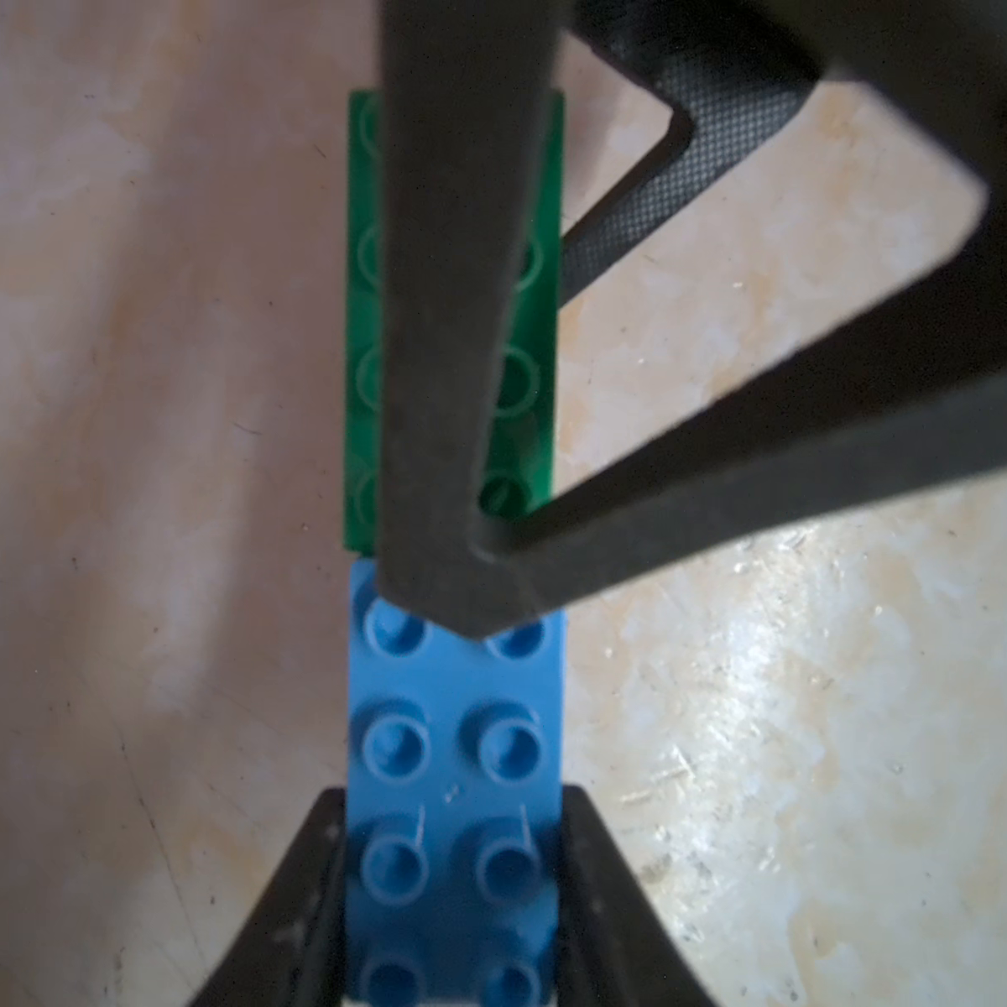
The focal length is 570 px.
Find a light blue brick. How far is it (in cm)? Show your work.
Location: (452, 812)
Edges: (347, 783), (560, 785)
Span in pixels = √((560 - 347)² + (785 - 783)²) = 213 px
True span ≈ 2.8 cm
Distance from the camera = focal length × true span / span in pixels = 570 × 2.8 / 213 = 7.5 cm
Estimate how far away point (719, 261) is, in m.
0.166
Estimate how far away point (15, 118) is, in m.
0.176
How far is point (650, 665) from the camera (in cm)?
16.0
